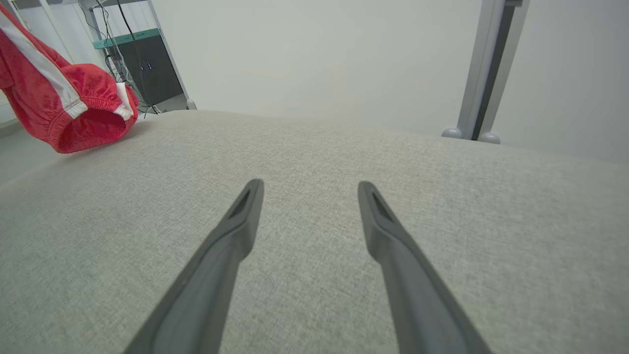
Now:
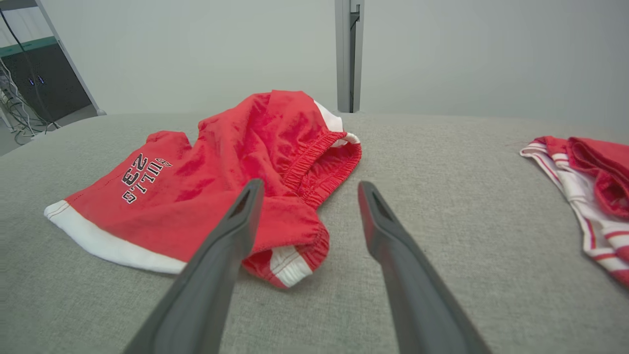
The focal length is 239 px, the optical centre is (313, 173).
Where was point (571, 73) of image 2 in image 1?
out of view
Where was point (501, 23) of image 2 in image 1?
out of view
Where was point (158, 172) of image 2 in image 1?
hidden
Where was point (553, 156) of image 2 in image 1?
out of view
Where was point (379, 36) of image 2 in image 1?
[546, 38]
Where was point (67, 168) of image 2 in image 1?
[118, 188]
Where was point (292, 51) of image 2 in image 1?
[406, 53]
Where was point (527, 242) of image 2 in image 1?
out of view
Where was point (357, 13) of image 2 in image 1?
[517, 3]
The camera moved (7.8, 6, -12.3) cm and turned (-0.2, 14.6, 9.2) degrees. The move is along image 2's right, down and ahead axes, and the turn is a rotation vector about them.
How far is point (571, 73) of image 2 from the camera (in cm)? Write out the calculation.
Same point in image 1: out of view, so can't triangulate
Estimated depth ≈ 51.0 cm
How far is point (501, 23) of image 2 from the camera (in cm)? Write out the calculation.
Same point in image 1: out of view, so can't triangulate
Estimated depth ≈ 49.9 cm
